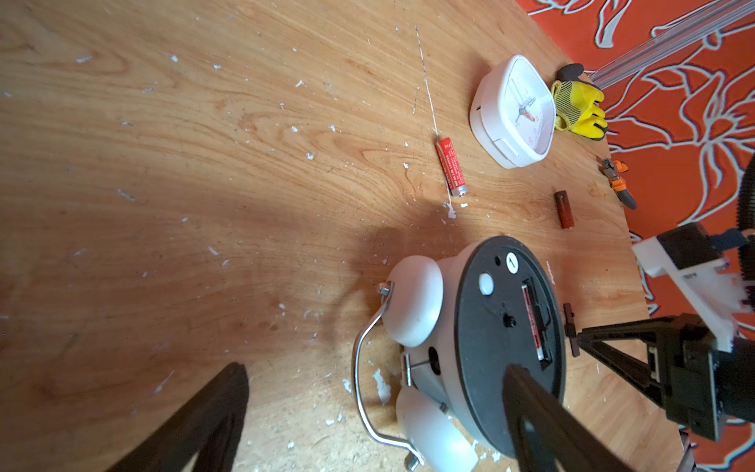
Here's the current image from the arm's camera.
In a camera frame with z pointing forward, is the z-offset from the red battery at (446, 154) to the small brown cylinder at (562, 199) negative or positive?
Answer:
positive
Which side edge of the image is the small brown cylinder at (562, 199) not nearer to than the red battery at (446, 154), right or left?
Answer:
left
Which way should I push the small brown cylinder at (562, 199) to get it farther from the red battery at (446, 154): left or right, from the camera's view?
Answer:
right
